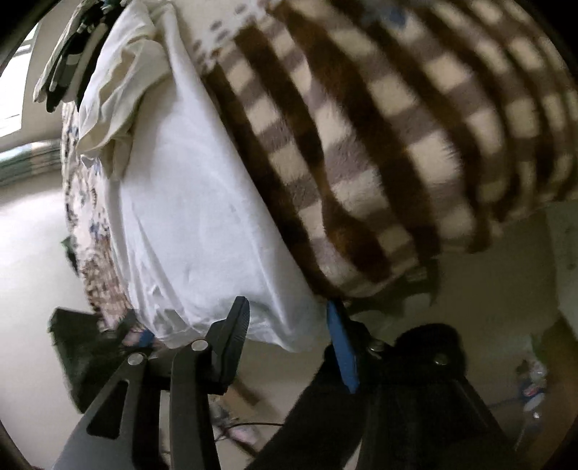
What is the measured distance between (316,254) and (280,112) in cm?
7.5

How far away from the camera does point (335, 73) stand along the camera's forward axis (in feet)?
0.233

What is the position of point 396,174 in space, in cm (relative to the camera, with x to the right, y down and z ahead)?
(4.2, -2.7, 7.4)

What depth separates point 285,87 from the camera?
0.091m

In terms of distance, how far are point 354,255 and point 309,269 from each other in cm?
2.9

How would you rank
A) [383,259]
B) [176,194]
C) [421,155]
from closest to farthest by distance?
[421,155] → [383,259] → [176,194]

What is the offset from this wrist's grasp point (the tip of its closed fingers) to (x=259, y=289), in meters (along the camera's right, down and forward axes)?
(-0.018, -0.010, 0.000)

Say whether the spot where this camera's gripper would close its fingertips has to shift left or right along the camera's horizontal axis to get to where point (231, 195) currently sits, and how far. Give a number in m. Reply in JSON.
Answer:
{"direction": "left", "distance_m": 0.031}

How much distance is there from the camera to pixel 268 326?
0.445 feet

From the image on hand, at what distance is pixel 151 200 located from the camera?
169 millimetres

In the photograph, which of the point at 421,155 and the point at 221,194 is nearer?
the point at 421,155

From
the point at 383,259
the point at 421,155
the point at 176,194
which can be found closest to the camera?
the point at 421,155

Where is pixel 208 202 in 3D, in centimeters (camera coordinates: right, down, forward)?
(-5.0, -2.7, 13.3)

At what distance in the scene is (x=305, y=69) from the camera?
3.17 inches

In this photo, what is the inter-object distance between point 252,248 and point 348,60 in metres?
0.106

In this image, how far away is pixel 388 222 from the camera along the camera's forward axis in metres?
0.088

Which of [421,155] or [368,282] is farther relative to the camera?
[368,282]

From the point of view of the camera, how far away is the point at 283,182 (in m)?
0.108

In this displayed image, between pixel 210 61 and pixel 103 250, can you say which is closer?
pixel 210 61

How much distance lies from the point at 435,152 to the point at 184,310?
0.700 ft

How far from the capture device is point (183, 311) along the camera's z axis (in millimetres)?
183

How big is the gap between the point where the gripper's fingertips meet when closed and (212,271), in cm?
6.0

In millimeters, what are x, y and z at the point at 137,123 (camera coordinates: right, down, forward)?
(-152, -122, 161)

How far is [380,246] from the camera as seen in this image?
9.8cm

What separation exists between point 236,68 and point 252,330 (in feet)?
0.564

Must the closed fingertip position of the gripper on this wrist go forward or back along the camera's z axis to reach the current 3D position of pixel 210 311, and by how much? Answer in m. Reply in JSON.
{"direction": "forward", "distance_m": 0.033}

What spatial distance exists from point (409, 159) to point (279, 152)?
2.43 inches
